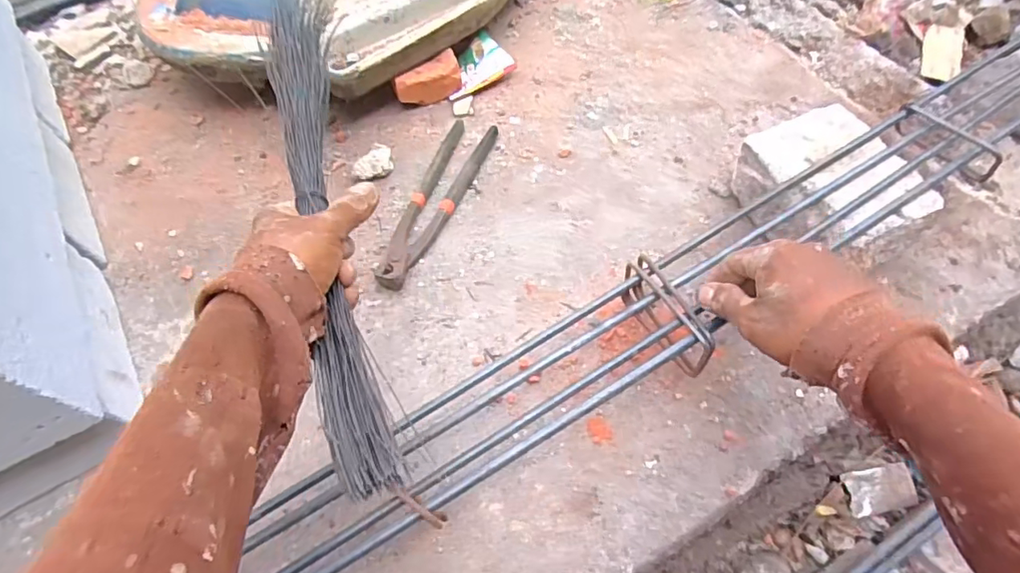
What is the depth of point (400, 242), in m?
0.563
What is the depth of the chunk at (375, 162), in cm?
60.5
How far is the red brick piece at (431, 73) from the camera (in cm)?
65.2
